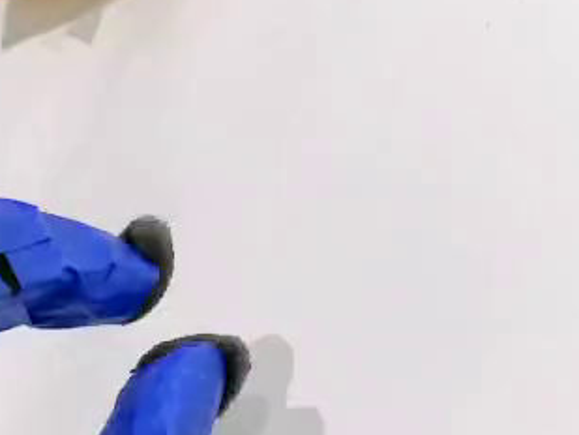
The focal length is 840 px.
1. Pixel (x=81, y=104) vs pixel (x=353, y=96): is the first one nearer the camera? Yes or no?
no
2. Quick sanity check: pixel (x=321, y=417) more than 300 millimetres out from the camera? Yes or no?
no
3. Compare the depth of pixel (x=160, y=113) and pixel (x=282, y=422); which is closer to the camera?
pixel (x=282, y=422)
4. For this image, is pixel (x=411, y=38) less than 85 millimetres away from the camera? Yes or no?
no
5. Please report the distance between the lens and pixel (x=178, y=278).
196 millimetres
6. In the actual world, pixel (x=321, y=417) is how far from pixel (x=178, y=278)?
56 millimetres
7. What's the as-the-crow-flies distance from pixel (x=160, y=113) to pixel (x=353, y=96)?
65 millimetres
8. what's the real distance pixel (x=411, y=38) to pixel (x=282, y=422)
79 millimetres
